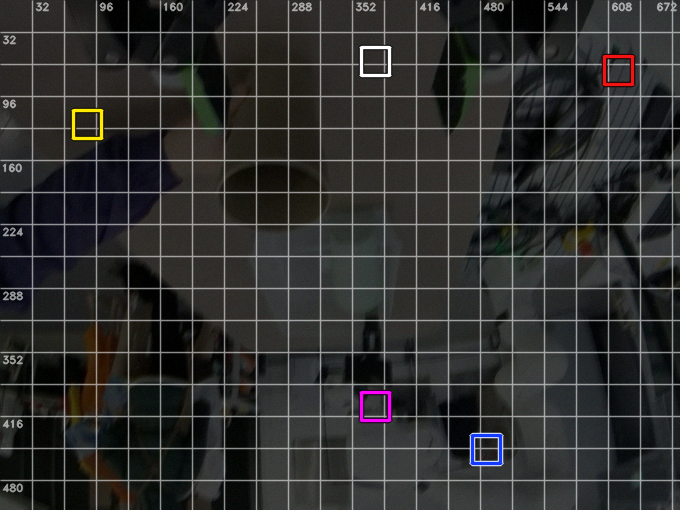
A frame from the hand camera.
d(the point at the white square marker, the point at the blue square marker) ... 4.082 m.
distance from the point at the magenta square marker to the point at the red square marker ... 0.724 m.
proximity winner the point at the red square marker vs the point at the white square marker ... The point at the white square marker.
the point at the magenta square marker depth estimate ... 0.594 m.
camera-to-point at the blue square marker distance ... 3.350 m.
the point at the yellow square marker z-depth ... 0.378 m.
